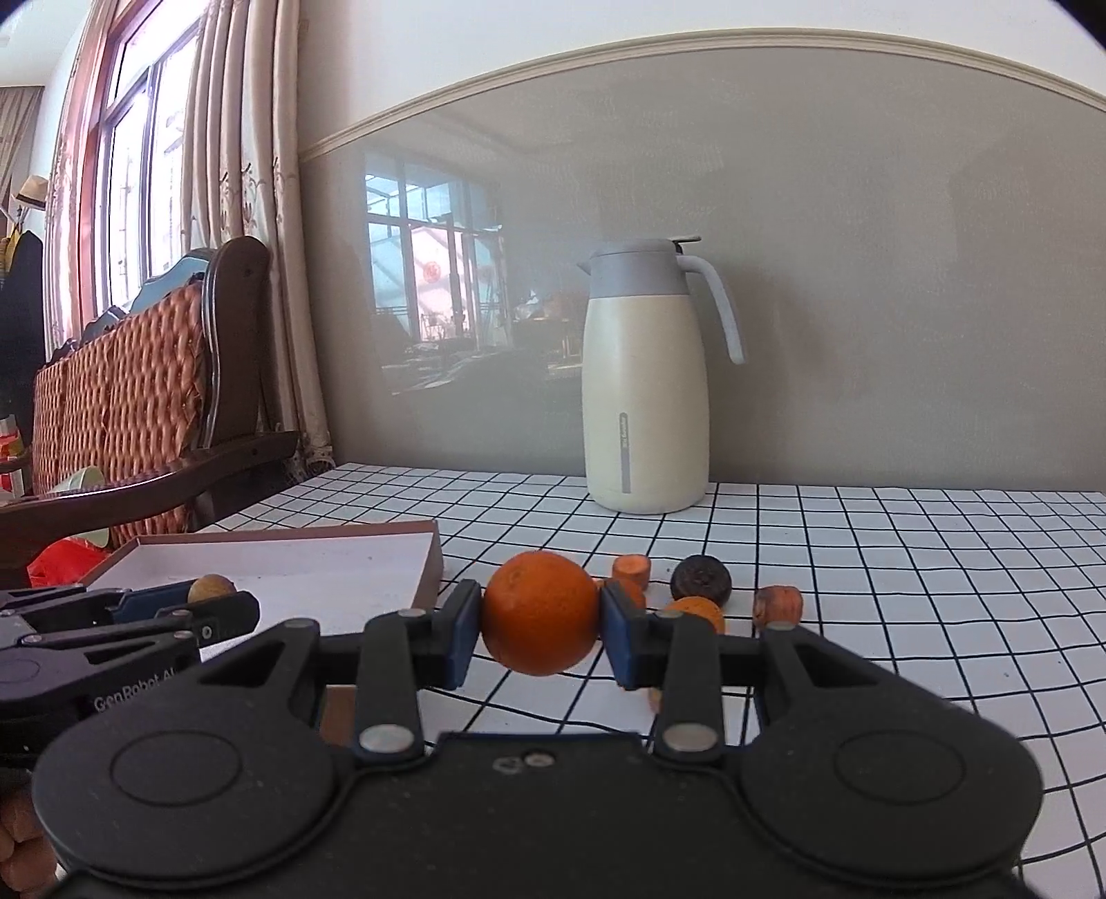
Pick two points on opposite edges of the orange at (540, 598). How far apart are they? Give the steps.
Real span ≈ 3.3 cm
Opposite edges: (540, 550), (540, 675)
Span in pixels = 675 - 550 = 125 px
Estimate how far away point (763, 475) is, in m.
0.58
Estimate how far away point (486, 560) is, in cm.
44.1
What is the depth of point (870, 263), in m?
0.46
